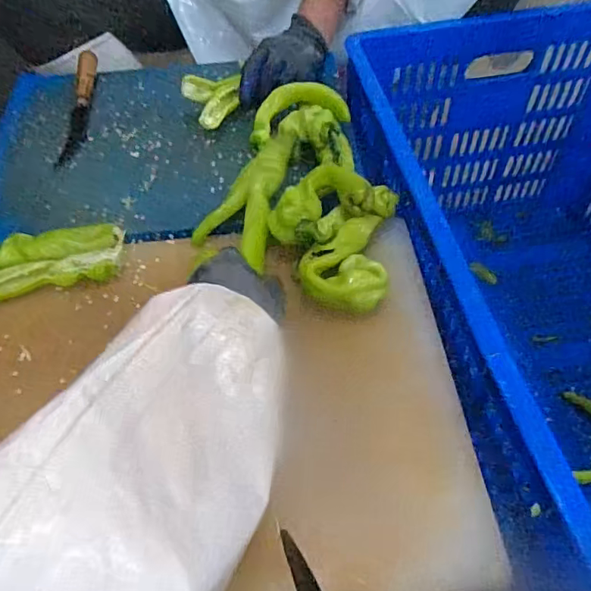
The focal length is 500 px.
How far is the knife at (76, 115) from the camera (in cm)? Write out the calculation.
Edges: (89, 50), (64, 164)
Physical size across the view ≈ 15.6 cm
Size in pixels = √((89 - 64)² + (164 - 50)²) = 117 px
Distance from the camera = focal length · physical size / size in pixels = 500 · 15.6 / 117 = 66.7 cm
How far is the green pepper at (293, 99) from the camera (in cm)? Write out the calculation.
Edges: (250, 137), (350, 112)
Physical size across the view ≈ 12.2 cm
Size in pixels = √((350 - 250)² + (137 - 112)²) = 103 px
Distance from the camera = focal length · physical size / size in pixels = 500 · 12.2 / 103 = 59.2 cm
